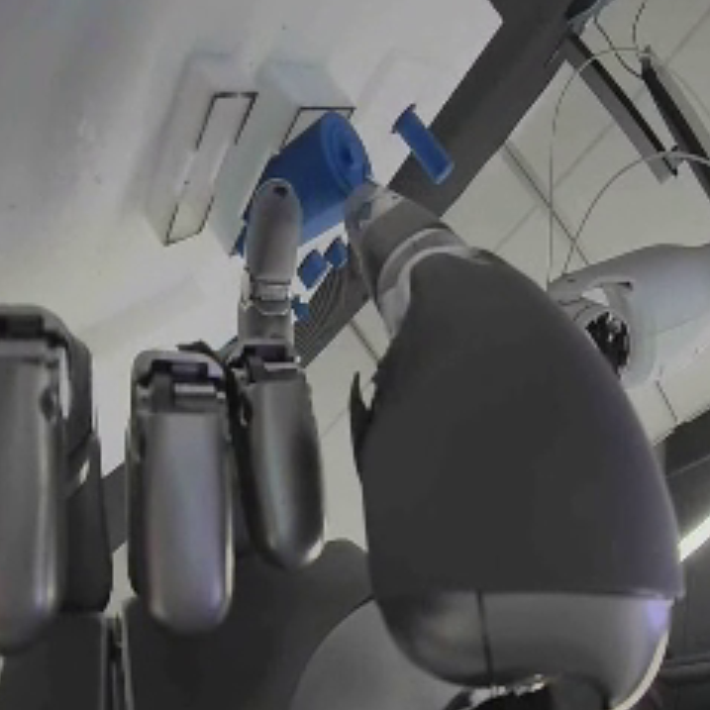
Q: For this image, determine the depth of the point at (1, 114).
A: About 5.8 cm from the camera.
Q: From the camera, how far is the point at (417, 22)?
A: Depth: 16.9 cm.
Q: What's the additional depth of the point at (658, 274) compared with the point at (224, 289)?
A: Just about 10.8 cm.
